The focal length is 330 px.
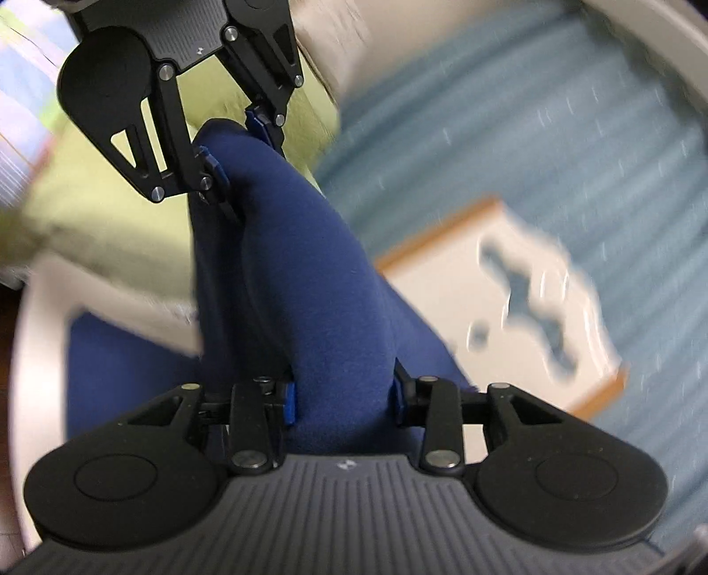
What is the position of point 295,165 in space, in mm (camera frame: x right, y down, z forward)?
(-152, -398, 1012)

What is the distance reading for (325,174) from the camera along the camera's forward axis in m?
1.29

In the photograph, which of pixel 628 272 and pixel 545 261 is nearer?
pixel 545 261

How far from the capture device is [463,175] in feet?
3.73

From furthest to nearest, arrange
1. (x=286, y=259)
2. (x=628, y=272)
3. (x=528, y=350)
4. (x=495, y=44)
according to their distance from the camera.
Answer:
(x=495, y=44)
(x=628, y=272)
(x=528, y=350)
(x=286, y=259)

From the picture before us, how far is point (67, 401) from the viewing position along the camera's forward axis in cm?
21.9

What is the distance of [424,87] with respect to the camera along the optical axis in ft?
3.85

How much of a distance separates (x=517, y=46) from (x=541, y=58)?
12.8 centimetres

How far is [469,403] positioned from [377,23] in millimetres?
1562

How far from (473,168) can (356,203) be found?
47.9cm

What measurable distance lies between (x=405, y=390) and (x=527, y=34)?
180.2cm

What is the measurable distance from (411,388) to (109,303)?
39.2cm

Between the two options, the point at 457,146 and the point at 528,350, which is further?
the point at 457,146

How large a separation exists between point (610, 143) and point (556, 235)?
53.1 centimetres

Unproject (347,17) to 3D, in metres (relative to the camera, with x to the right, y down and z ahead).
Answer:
(0.014, -0.963, 0.891)

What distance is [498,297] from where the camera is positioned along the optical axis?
1.243ft

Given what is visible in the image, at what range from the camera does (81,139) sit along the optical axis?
436 millimetres

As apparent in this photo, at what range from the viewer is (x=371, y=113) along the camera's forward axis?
1.23 m

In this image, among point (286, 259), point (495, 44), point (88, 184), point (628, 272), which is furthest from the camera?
point (495, 44)

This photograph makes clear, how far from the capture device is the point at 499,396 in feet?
0.27

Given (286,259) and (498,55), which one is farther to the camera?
(498,55)

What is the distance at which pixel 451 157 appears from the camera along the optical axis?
1.16 metres

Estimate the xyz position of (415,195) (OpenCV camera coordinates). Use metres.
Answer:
(0.269, -0.352, 1.189)
